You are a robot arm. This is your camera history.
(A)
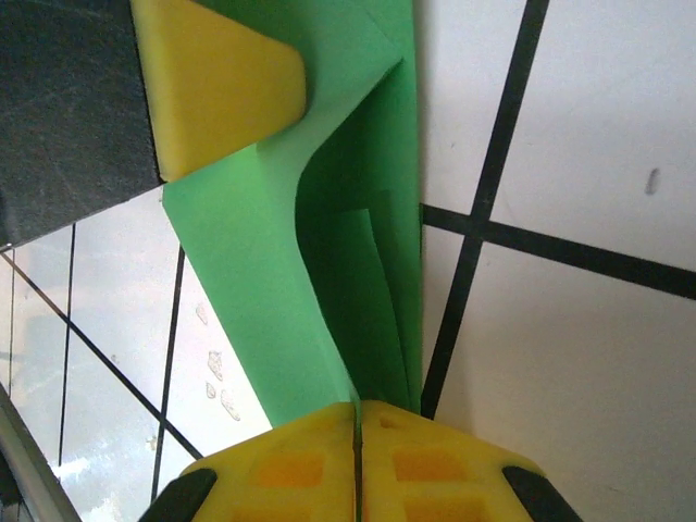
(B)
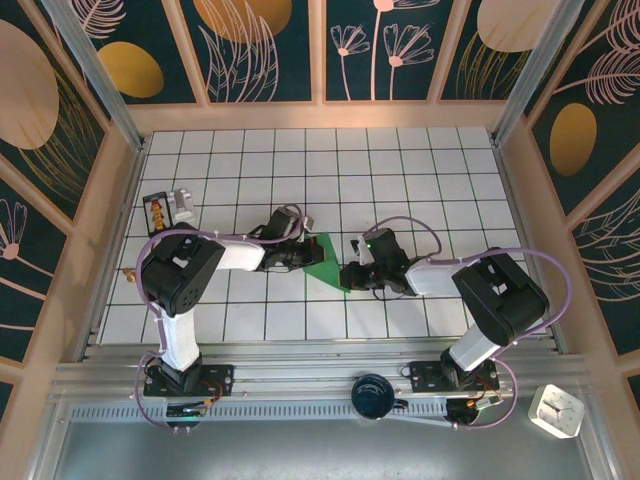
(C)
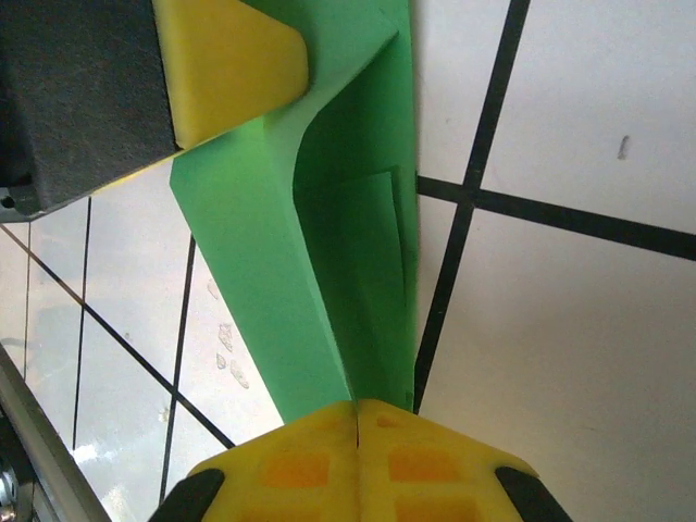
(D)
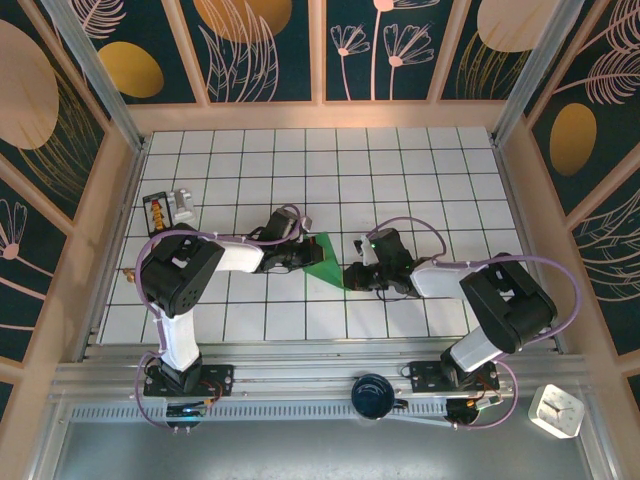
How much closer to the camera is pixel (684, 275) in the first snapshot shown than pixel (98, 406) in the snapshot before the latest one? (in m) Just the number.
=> 0.163
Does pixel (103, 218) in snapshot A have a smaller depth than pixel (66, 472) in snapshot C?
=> Yes
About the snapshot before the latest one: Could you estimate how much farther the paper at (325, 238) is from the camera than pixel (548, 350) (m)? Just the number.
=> 0.025
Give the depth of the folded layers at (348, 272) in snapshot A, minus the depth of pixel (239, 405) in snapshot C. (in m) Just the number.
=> -0.051
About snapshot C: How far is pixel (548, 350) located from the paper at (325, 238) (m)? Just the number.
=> 0.055
